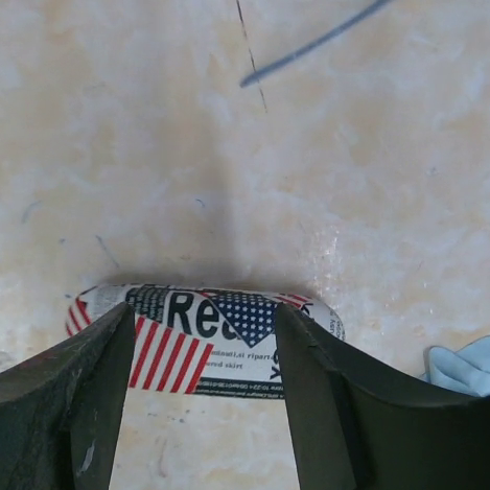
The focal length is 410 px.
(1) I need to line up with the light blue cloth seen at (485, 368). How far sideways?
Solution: The TCP must translate sideways to align with the light blue cloth seen at (485, 368), by 17.1 cm right.
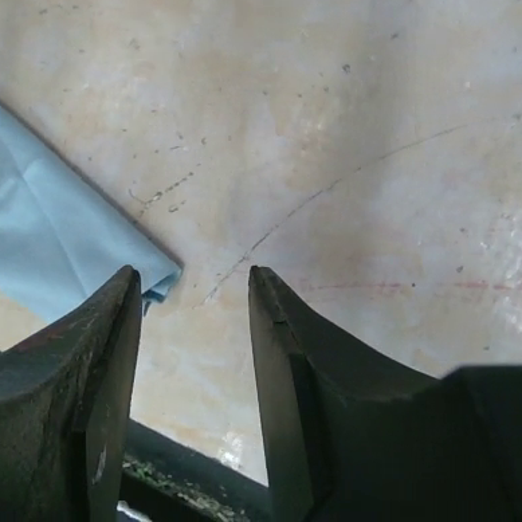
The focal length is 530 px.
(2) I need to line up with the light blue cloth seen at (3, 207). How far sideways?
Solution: The TCP must translate sideways to align with the light blue cloth seen at (3, 207), by 8.3 cm left.
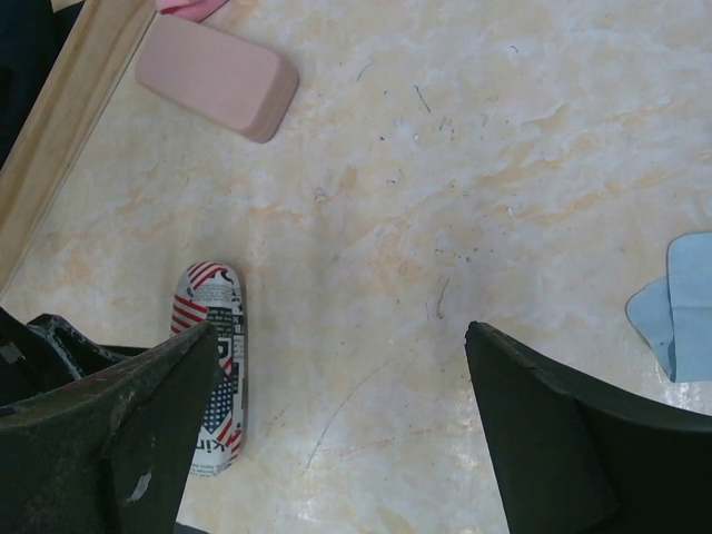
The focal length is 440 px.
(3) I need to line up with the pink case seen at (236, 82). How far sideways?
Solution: The TCP must translate sideways to align with the pink case seen at (236, 82), by 9.0 cm left.
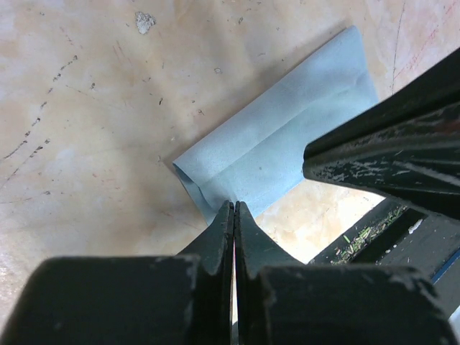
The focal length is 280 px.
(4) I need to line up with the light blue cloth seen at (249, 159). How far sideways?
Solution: The TCP must translate sideways to align with the light blue cloth seen at (249, 159), by 0.8 cm right.
